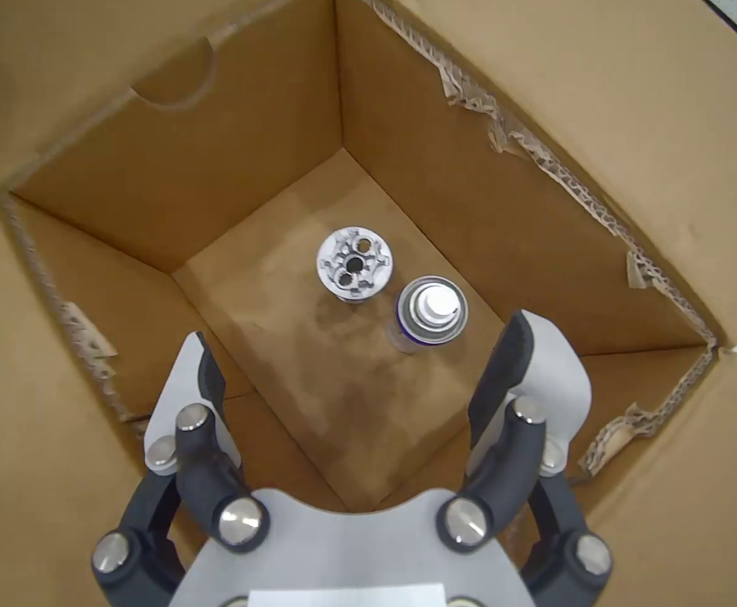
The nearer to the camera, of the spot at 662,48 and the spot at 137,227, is the spot at 662,48.
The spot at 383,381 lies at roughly 0.277 meters from the camera.
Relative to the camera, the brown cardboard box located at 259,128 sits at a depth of 0.224 meters.
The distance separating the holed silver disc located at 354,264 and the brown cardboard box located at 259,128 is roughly 0.126 meters.
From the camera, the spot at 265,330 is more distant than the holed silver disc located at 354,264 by 0.048 meters.
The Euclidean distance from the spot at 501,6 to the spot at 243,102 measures 0.167 meters.
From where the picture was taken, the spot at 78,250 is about 0.176 meters away.
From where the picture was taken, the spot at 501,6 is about 0.154 meters away.
